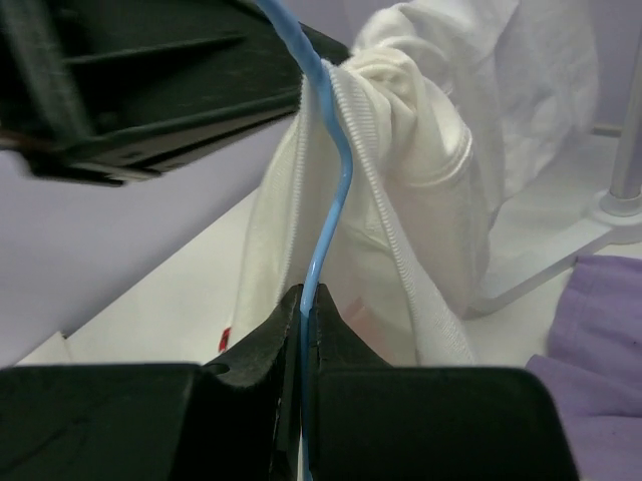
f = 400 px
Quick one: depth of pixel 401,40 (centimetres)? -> ~15.5 centimetres
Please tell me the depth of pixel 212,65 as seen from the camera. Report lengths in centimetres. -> ~11.9 centimetres
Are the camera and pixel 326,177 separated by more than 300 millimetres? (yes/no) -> no
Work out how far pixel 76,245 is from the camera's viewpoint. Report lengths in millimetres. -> ~606 millimetres
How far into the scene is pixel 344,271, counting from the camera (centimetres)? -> ~15.0 centimetres
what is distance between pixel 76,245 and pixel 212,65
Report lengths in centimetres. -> ~60.1 centimetres
